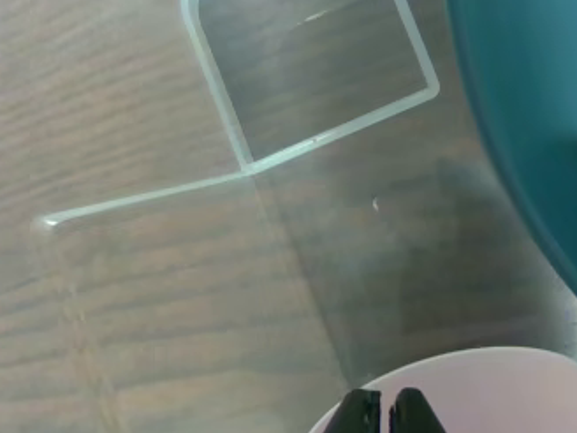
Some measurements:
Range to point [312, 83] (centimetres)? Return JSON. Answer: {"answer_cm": 19.3}
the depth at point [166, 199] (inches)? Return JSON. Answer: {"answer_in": 8.4}
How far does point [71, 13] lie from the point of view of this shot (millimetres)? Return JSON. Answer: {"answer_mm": 221}
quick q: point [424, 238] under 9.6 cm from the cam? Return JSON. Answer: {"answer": false}
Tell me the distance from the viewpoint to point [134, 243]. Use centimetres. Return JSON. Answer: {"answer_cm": 21.9}
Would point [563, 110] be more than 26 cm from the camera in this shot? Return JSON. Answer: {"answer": false}
